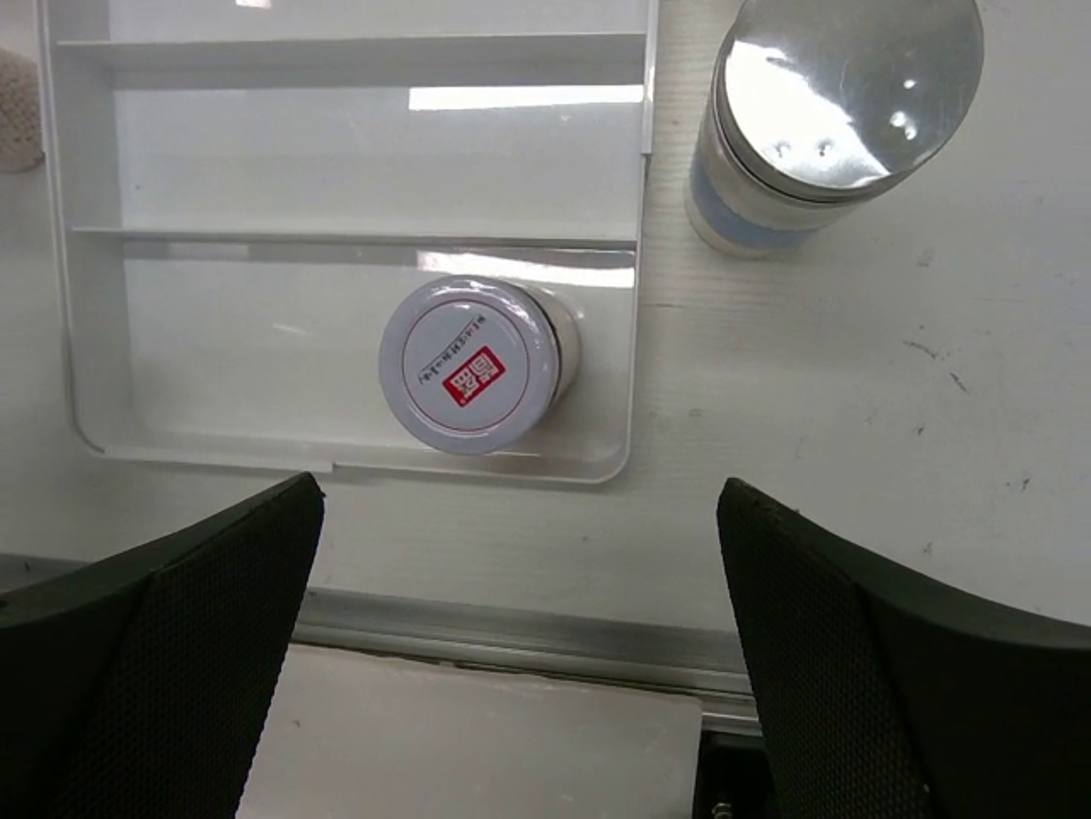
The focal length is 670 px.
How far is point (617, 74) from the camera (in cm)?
29.3
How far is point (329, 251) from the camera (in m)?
0.32
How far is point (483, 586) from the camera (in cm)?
34.3
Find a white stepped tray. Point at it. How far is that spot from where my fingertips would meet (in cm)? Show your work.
Where the fingertips would meet: at (517, 494), depth ≈ 14.9 cm
White stepped tray: at (270, 166), depth ≈ 32.1 cm
Forward = object depth - fingertip depth = 32.1 - 14.9 = 17.2 cm
Right of the fingertips ≈ -12.8 cm
Down from the fingertips ≈ -13.9 cm
Straight-line distance = √(forward² + right² + down²) = √(17.2² + (-12.8)² + (-13.9)²) = 25.6 cm
